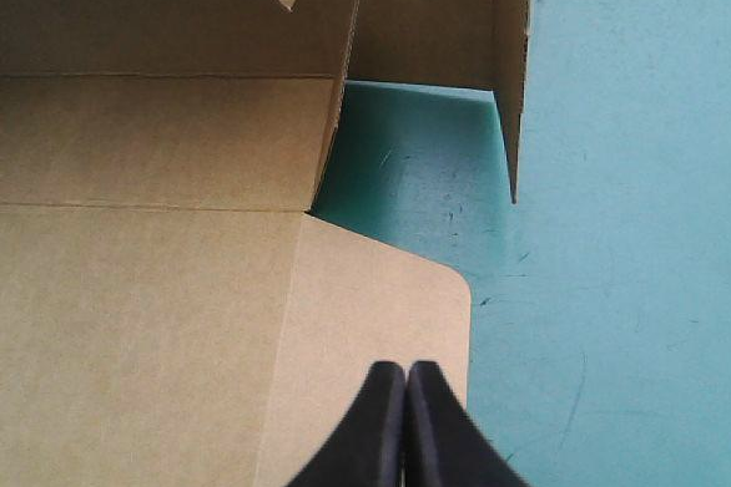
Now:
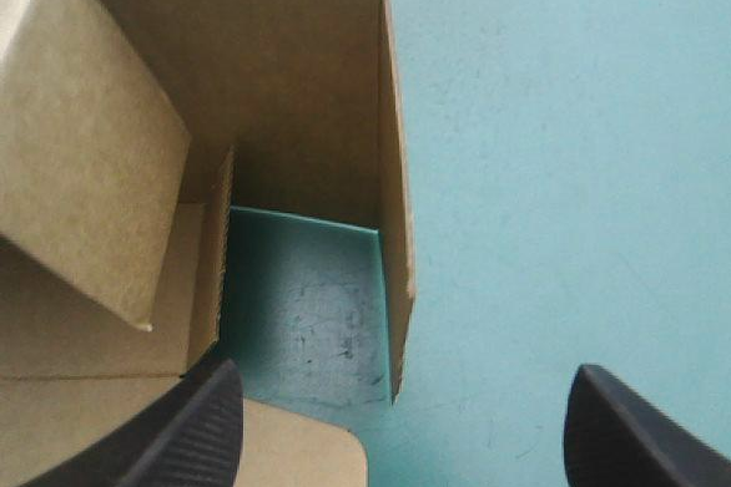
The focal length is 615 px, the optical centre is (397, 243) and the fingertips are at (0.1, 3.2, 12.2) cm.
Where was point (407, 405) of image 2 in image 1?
[546, 283]
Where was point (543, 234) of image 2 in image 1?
[711, 140]
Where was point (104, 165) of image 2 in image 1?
out of view
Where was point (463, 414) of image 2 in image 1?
[609, 299]
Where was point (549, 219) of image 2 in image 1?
[719, 127]
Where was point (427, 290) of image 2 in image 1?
[578, 183]
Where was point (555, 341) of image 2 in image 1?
[720, 241]
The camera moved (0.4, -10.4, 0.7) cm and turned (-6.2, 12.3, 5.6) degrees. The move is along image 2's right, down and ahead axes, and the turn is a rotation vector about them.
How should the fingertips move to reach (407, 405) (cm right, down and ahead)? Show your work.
Match in image 1: (546, 283)
Lens distortion: small
With the camera's turn undone = (546, 283) rotated by (6.2, -12.3, -5.6) degrees = (411, 208)
Shift in y = 208 − 405 = -197 px
Pixels from centre = 208 − 243 = -35 px
Depth = (focal length × move down − pixels from centre × move ahead) ÷ shift = (615 × (-10.4) − (-35) × 0.7) ÷ (-197) = (-6396 − (-24.5)) ÷ (-197) = -6371.5 ÷ (-197) = 32.3 cm
Right of the camera = (x − centre x) × depth ÷ focal length = (407 − 397) × 32.3 ÷ 615 = 0.5 cm
Down from the camera = (y − centre y) × depth ÷ focal length = (405 − 243) × 32.3 ÷ 615 = 8.5 cm
From the fingertips = (right, down, depth) − fingertips = (0.5, 8.5, 32.3) − (0.1, 3.2, 12.2) = (0.4, 5.3, 20.1) cm
Between the fingers? no
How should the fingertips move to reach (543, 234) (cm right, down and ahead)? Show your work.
Match in image 1: (711, 140)
Lens distortion: small
With the camera's turn undone = (711, 140) rotated by (6.2, -12.3, -5.6) degrees = (551, 58)
Shift in y = 58 − 234 = -176 px
Pixels from centre = 58 − 243 = -185 px
Depth = (focal length × move down − pixels from centre × move ahead) ÷ shift = (615 × (-10.4) − (-185) × 0.7) ÷ (-176) = (-6396 − (-129.5)) ÷ (-176) = -6266.5 ÷ (-176) = 35.6 cm
Right of the camera = (x − centre x) × depth ÷ focal length = (543 − 397) × 35.6 ÷ 615 = 8.5 cm
Down from the camera = (y − centre y) × depth ÷ focal length = (234 − 243) × 35.6 ÷ 615 = -0.5 cm
From the fingertips = (right, down, depth) − fingertips = (8.5, -0.5, 35.6) − (0.1, 3.2, 12.2) = (8.4, -3.7, 23.4) cm
Between the fingers? no
